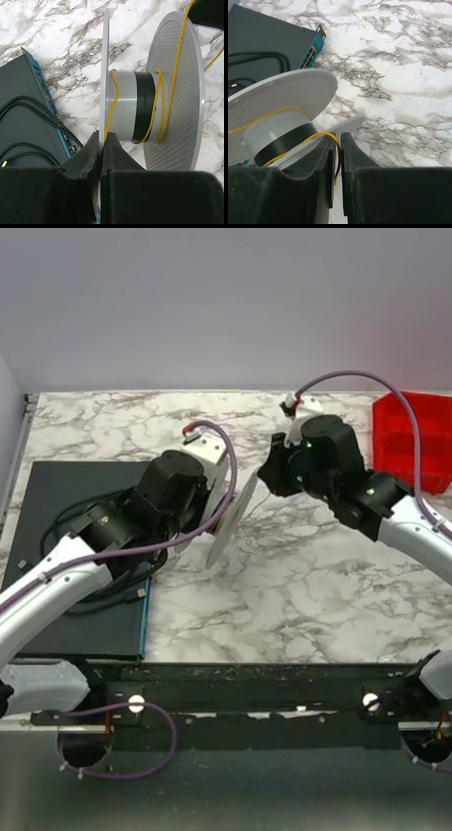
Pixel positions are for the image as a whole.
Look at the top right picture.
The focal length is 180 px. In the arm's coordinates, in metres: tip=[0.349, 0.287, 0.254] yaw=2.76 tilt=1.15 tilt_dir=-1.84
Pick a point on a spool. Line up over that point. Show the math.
Spool: at (265, 107)
Going straight down, the gripper lands at: (371, 152)
Error right in the image ~ -0.077 m
Error up in the image ~ 0.034 m
Image right, in the arm's axes = (cos(yaw), sin(yaw)) = (cos(2.76), sin(2.76)) = (-0.928, 0.372)
Image up, in the arm's axes = (-sin(yaw), cos(yaw)) = (-0.372, -0.928)
Move = error right * image right + error up * image up = -0.077 * (-0.928, 0.372) + 0.034 * (-0.372, -0.928) = (0.059, -0.060) m
New position = tip + move = (0.349, 0.287) + (0.059, -0.060) = (0.408, 0.227) m
Length of the move = sqrt(0.059**2 + (-0.060)**2) = 0.084 m
Already lined up (within 0.02 m)? 0.084 >= 0.02, so no
